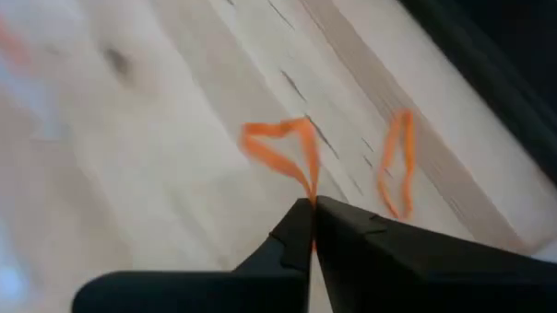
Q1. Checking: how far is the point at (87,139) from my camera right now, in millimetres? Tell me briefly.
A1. It's roughly 191 mm from the lens.

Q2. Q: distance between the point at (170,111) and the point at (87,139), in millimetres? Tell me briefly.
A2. It's about 54 mm.

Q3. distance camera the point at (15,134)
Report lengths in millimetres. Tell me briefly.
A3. It's about 187 mm away.

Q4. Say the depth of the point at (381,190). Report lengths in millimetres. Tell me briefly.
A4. 198 mm from the camera.

